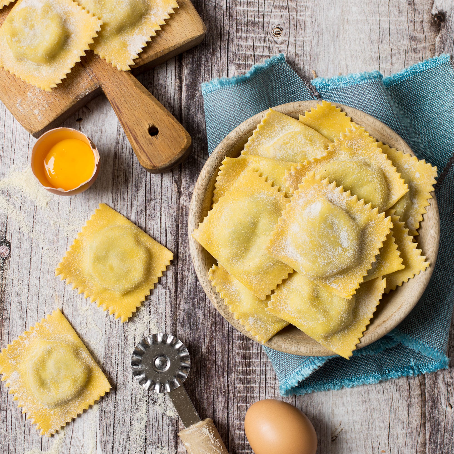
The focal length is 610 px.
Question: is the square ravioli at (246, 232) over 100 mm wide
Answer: nope

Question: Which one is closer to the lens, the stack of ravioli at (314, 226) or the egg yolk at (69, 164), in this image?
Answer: The closer one is the stack of ravioli.

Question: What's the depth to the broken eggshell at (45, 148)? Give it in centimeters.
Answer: Somewhere near 43.5 cm.

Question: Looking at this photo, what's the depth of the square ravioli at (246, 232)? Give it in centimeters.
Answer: Its depth is about 37.1 cm.

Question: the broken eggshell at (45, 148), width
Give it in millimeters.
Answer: Approximately 45 mm.

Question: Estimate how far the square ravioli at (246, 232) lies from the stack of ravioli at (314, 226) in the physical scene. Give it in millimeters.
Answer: Somewhere around 42 mm.

